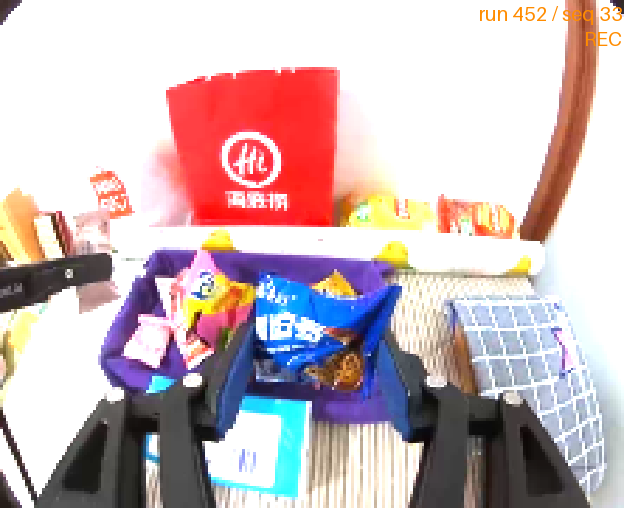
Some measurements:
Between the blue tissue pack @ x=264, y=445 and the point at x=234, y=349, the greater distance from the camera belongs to the blue tissue pack @ x=264, y=445.
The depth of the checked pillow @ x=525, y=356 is 25 cm.
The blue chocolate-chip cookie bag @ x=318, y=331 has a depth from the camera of 10 cm.
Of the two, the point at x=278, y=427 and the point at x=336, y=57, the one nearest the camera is the point at x=278, y=427.
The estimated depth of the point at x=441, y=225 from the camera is 45 cm.
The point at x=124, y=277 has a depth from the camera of 39 cm.
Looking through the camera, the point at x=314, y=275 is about 37 cm away.
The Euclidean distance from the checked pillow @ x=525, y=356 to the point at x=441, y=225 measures 27 cm.
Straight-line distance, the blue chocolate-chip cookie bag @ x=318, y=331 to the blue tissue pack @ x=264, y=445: 15 cm.
